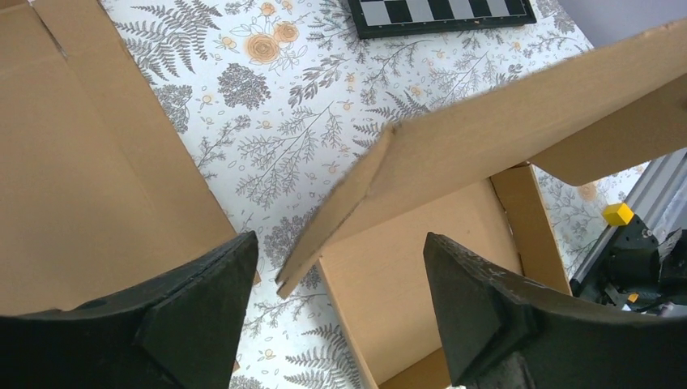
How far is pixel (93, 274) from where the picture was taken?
roughly 33.6 centimetres

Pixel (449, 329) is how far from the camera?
roughly 11.4 centimetres

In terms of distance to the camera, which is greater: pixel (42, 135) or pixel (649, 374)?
pixel (42, 135)

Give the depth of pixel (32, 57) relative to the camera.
roughly 35.3 centimetres

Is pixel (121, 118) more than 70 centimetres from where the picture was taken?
no

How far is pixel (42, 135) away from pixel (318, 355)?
roughly 36.3 centimetres

